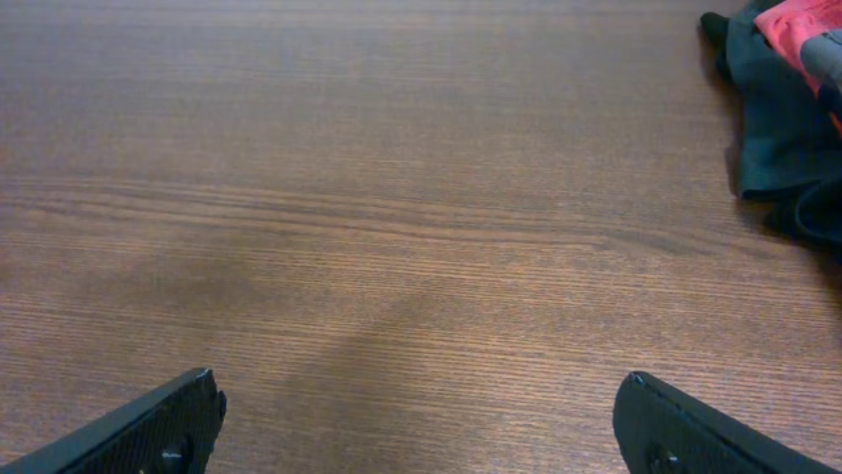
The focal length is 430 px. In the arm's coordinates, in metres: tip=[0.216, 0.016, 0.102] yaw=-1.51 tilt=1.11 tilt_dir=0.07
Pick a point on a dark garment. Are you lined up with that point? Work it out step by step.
Dark garment: pixel (771, 119)
Going straight down, the gripper lands: below the image
Gap right in the image ~ 0.259 m
Gap up in the image ~ 0.234 m
Image right, in the arm's axes = (cos(yaw), sin(yaw)) = (cos(-1.51), sin(-1.51)) = (0.061, -0.998)
Image up, in the arm's axes = (-sin(yaw), cos(yaw)) = (0.998, 0.061)
Move = gap right * image right + gap up * image up = 0.259 * (0.061, -0.998) + 0.234 * (0.998, 0.061) = (0.249, -0.244) m
Goal = tip + move = (0.216, 0.016) + (0.249, -0.244) = (0.465, -0.228) m
Length of the move = sqrt(0.249**2 + (-0.244)**2) = 0.349 m
Lined up (within 0.02 m)? 0.349 >= 0.02, so no
